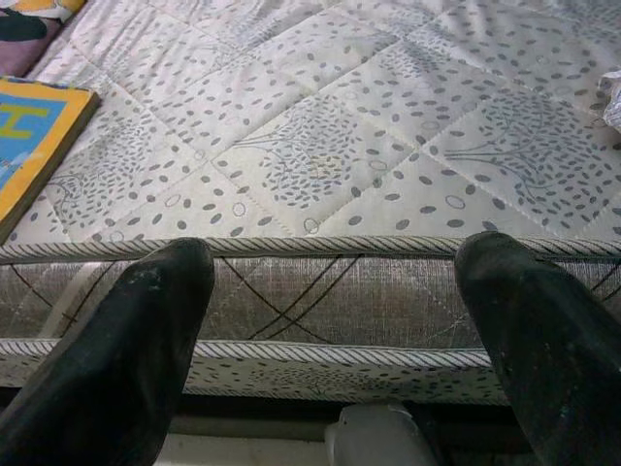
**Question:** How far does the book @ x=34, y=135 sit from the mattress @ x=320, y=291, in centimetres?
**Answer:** 26.2

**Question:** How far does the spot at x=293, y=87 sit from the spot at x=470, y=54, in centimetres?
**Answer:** 13.9

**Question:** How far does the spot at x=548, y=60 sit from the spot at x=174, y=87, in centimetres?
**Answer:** 29.5

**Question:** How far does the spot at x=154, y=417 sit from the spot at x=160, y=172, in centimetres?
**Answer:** 23.4

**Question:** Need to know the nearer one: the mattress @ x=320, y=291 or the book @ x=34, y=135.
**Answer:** mattress

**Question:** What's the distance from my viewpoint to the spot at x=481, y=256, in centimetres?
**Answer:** 8.9

